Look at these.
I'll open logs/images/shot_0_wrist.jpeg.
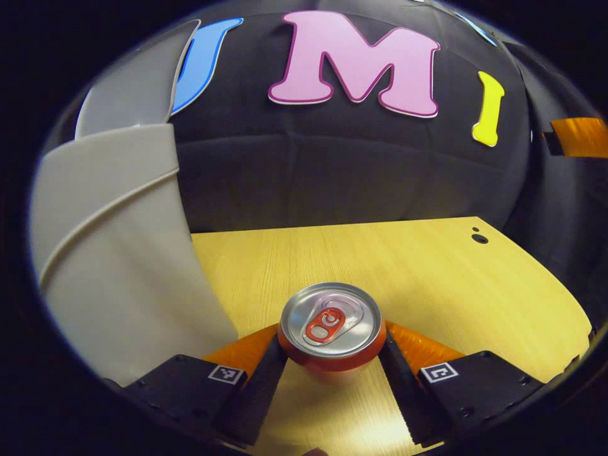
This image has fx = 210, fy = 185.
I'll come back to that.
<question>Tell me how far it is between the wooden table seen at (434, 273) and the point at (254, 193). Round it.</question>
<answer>42 centimeters</answer>
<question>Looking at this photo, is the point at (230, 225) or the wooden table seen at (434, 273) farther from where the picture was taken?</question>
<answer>the point at (230, 225)</answer>
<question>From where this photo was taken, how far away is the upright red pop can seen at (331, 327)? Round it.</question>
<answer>10 centimeters</answer>
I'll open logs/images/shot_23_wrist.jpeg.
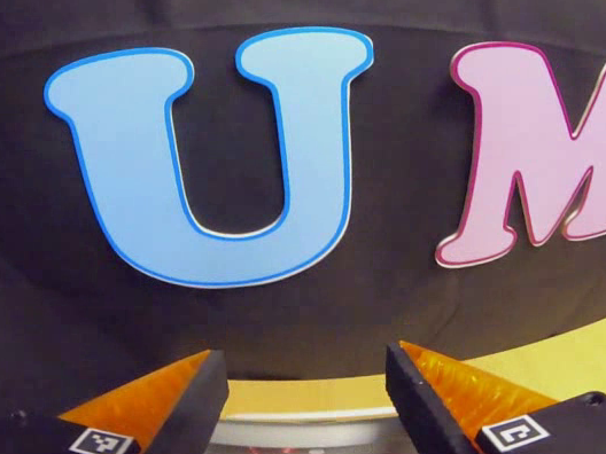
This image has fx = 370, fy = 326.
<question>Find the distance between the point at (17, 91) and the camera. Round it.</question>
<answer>30 centimeters</answer>
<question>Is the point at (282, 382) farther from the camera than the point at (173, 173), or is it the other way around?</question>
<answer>the point at (282, 382)</answer>
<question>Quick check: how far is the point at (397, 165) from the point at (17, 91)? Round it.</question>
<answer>45 centimeters</answer>
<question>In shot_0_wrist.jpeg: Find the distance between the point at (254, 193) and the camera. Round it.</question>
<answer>43 centimeters</answer>
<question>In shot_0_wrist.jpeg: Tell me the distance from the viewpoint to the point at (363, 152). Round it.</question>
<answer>38 centimeters</answer>
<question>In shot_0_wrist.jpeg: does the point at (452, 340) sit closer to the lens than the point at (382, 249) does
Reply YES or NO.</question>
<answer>YES</answer>
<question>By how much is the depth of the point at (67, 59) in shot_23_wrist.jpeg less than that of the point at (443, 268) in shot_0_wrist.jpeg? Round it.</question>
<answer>5 centimeters</answer>
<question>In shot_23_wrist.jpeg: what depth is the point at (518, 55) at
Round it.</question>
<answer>30 centimeters</answer>
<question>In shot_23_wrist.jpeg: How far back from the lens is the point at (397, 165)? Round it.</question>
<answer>37 centimeters</answer>
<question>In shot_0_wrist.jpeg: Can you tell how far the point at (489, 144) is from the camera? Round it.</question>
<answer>33 centimeters</answer>
